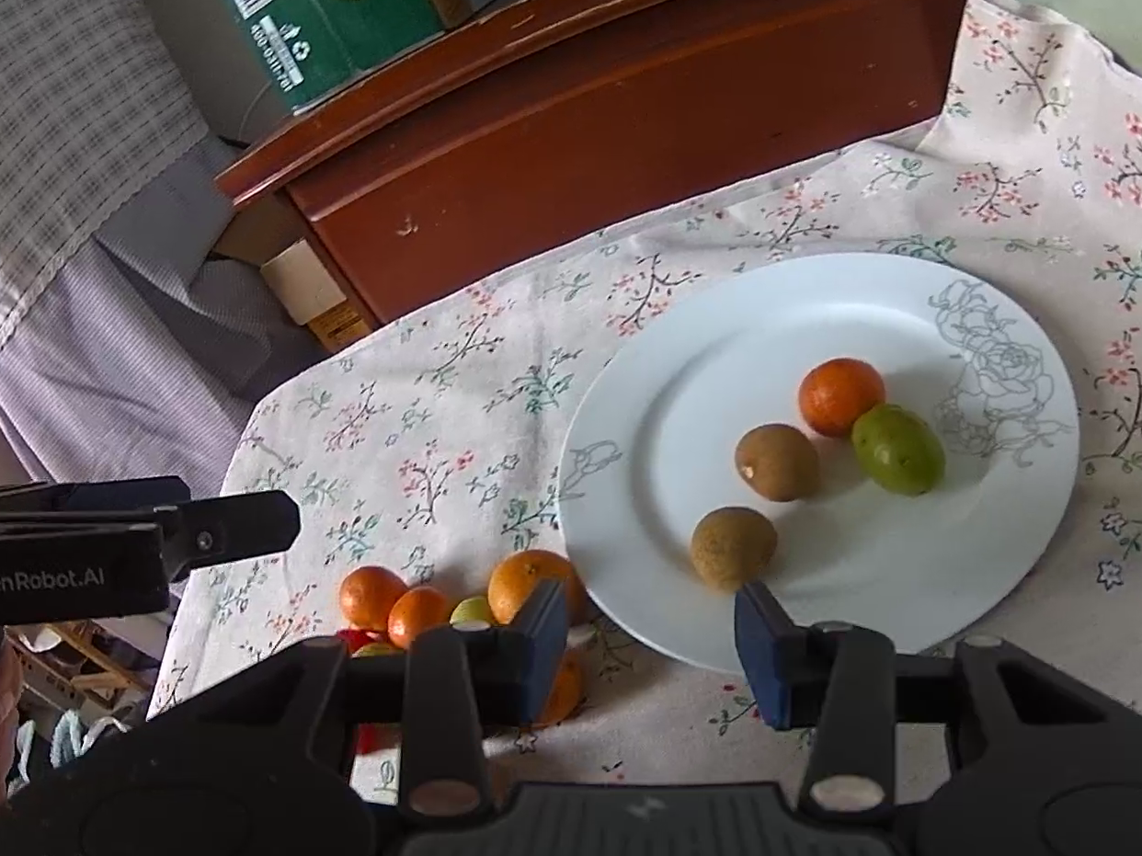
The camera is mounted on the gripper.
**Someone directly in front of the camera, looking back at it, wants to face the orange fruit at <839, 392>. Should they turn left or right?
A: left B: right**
A

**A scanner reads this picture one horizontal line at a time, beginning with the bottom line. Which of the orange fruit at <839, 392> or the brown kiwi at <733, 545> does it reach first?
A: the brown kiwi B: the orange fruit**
A

